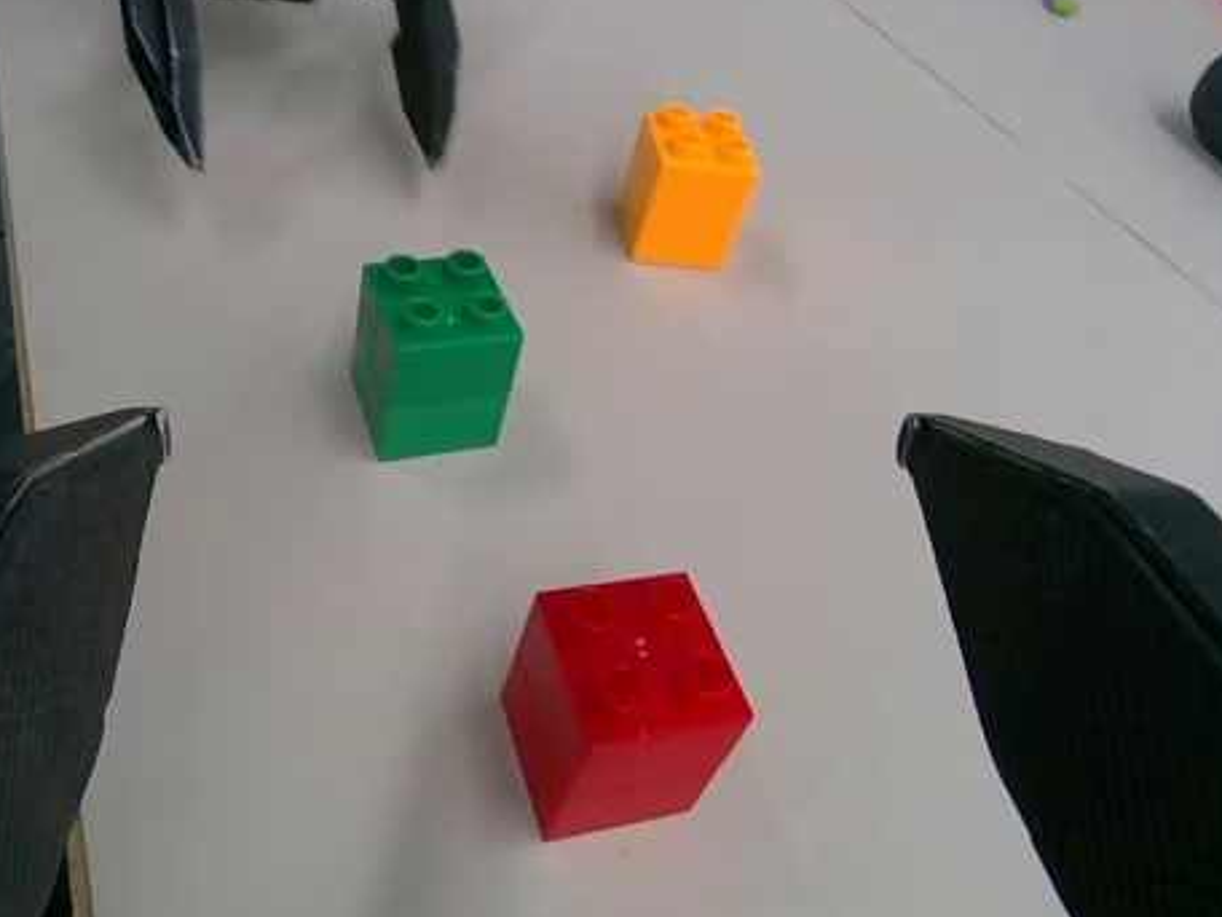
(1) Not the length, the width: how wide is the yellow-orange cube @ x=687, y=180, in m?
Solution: Just about 0.04 m.
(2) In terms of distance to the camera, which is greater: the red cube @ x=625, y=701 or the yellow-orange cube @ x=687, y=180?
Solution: The yellow-orange cube is further away.
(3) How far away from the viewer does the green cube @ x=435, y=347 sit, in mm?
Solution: About 237 mm.
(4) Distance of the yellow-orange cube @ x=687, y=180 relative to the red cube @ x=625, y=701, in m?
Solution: About 0.18 m apart.
